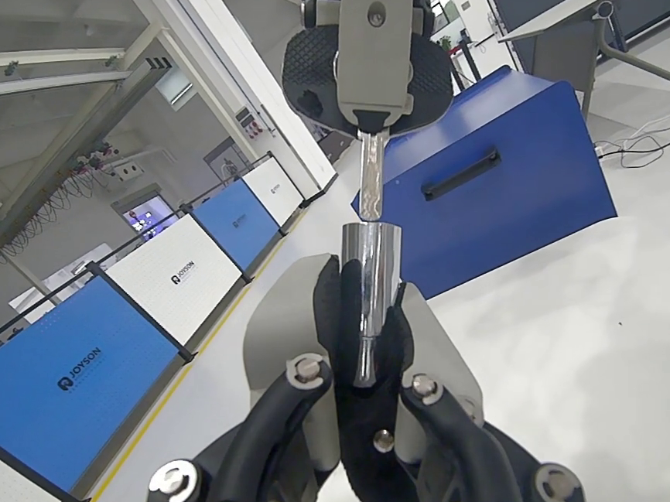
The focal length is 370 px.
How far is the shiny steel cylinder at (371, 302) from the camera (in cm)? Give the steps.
Physical span ≈ 4.8 cm
Opposite edges: (371, 222), (371, 385)
Apparent span = 385 - 222 = 163 px
Depth = focal length × physical span / apparent span = 370 × 4.8 / 163 = 10.9 cm
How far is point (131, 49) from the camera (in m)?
4.905
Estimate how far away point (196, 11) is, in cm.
445.0
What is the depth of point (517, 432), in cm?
38.5
